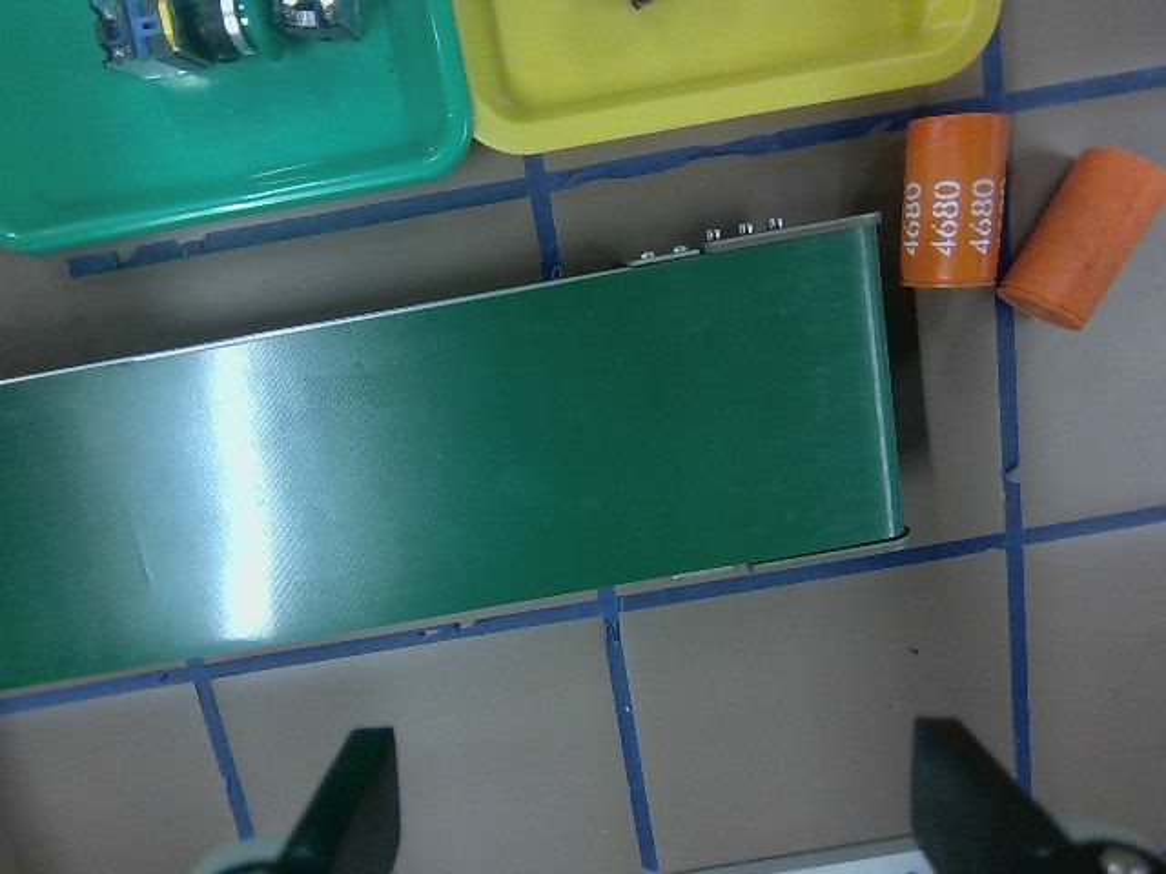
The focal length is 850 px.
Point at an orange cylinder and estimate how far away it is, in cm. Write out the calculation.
Position in the image: (1112, 195)
Endpoints: (1046, 209), (1125, 261)
Size in pixels = √((1125 - 1046)² + (261 - 209)²) = 95 px
True size ≈ 4.6 cm
Depth = focal length · true size / size in pixels = 850 · 4.6 / 95 = 41.2 cm
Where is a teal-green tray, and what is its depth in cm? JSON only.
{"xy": [112, 155], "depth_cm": 42.6}
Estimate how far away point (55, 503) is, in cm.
39.8
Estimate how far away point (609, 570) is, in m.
0.410
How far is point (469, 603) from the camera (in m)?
0.413
